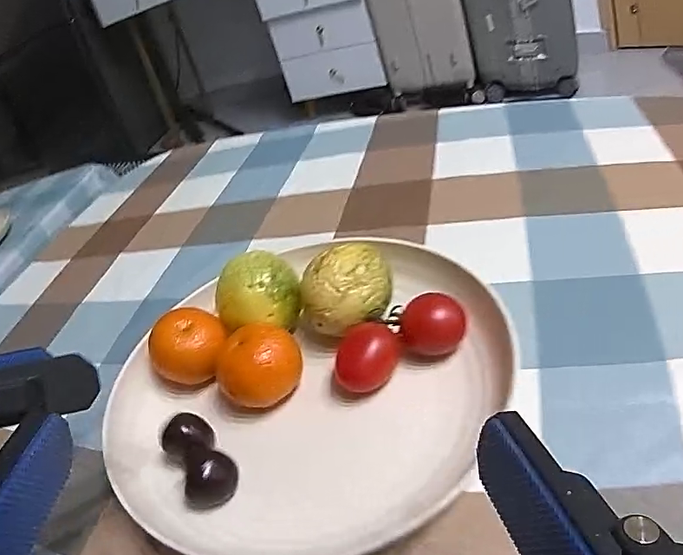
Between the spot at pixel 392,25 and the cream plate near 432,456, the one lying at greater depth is the spot at pixel 392,25.
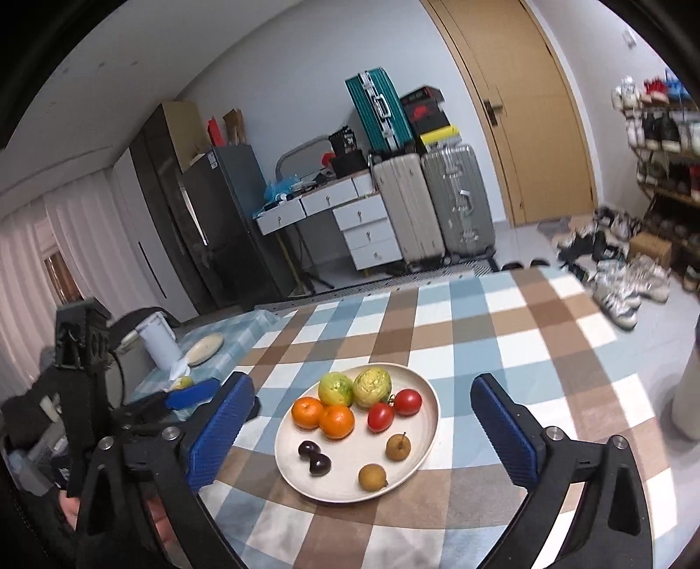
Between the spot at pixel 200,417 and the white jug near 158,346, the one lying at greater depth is the white jug near 158,346.
